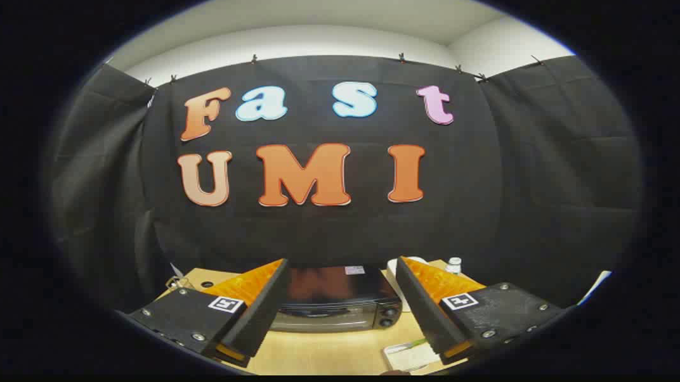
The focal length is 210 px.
From the camera, how far is the small white bottle @ <454, 265> in mm? -> Around 554 millimetres.
Along the viewing direction, how far away is the surface at <234, 308> in mm? -> Around 69 millimetres.
What distance separates the surface at <438, 100> from the camera in mm? -> Around 819 millimetres.
Of the surface at <487, 242> and the surface at <179, 246>, which is a longer way from the camera? -> The surface at <487, 242>.
between the surface at <207, 223> and the surface at <367, 326> which is further from camera -> The surface at <207, 223>.
I need to know: is the surface at <173, 249> over 450 millimetres from the camera? Answer yes or no. -> Yes.
How much distance lies between the surface at <179, 246> and the small white bottle @ <454, 265>, point to point in mm? -> Around 1179 millimetres.
Next, the distance between the surface at <173, 249> and the surface at <234, 308>. Use mm. -> Around 1085 millimetres.
